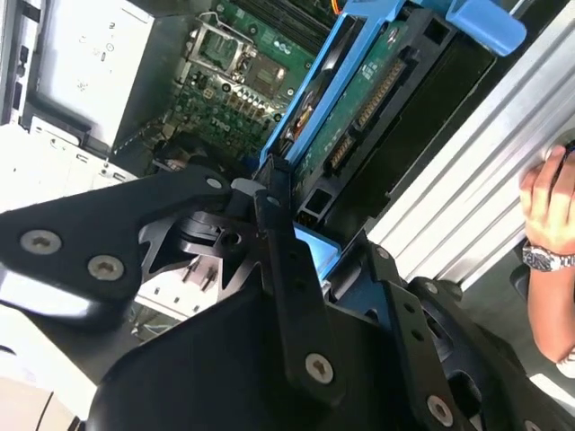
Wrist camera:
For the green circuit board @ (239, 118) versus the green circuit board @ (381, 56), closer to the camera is the green circuit board @ (381, 56).
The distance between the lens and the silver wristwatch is 52.2 centimetres.
